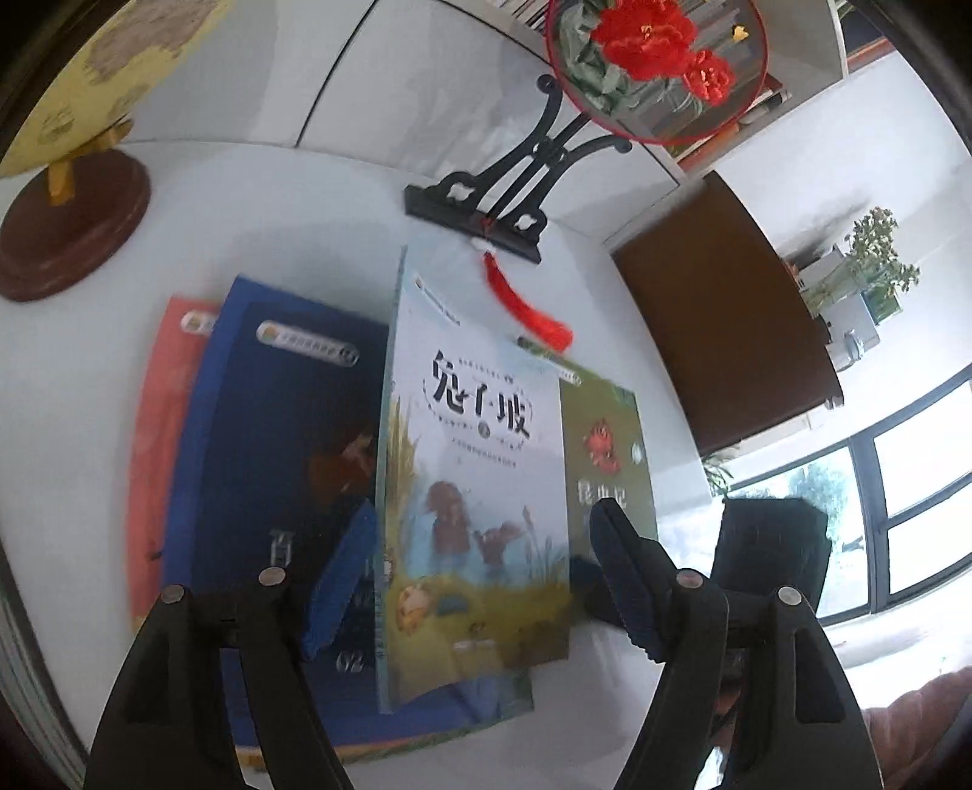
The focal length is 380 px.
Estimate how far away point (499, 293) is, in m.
0.318
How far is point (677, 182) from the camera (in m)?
0.433
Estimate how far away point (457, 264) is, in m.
0.302
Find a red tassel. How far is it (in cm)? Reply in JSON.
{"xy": [523, 304], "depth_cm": 32.4}
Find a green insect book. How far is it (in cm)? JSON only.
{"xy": [608, 450], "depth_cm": 32.1}
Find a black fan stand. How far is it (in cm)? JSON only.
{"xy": [486, 207], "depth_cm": 33.8}
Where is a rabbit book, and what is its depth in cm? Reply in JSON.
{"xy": [480, 462], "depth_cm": 20.9}
